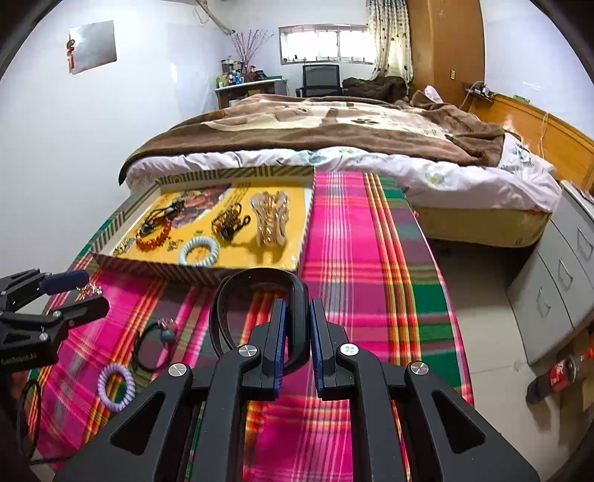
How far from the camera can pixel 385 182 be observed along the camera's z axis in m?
0.376

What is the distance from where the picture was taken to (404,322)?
0.186 metres

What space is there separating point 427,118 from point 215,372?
1.749 metres

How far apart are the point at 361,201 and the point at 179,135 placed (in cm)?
86.5

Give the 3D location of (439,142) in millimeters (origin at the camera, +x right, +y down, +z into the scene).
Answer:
(610, -454, 752)

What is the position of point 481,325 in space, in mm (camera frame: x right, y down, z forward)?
(712, 293, 618)

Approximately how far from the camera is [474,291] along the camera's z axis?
727 millimetres

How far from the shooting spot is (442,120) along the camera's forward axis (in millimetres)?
1097

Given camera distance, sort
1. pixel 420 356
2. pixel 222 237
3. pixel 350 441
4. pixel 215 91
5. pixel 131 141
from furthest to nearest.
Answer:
pixel 215 91
pixel 131 141
pixel 222 237
pixel 420 356
pixel 350 441

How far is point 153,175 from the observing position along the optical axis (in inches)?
28.08

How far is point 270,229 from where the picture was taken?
0.813ft

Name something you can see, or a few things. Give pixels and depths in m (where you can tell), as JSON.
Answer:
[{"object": "brown blanket", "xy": [334, 126], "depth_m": 0.842}, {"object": "cola bottle", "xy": [557, 375]}, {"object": "black headband", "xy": [260, 276], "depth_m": 0.137}]

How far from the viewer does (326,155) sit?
61.7 cm

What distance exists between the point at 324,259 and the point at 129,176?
93.0cm

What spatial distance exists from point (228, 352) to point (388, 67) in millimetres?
2969

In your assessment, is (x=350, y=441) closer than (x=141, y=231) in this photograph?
Yes

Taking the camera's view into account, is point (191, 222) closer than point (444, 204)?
Yes

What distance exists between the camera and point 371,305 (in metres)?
0.203
